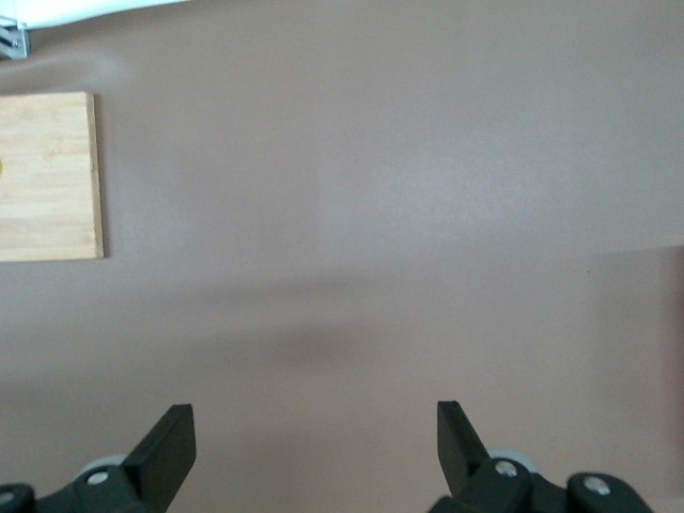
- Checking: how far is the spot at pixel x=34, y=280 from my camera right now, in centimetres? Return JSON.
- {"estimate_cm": 62.1}
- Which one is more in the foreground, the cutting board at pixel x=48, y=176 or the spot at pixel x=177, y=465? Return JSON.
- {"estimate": "spot at pixel x=177, y=465"}
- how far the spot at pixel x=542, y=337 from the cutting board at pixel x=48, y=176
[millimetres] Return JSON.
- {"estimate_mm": 733}
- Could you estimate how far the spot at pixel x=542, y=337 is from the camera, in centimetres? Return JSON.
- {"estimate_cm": 55.7}
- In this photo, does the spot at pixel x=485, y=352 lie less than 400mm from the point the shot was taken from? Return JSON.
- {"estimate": false}
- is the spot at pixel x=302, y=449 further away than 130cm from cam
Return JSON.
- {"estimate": false}
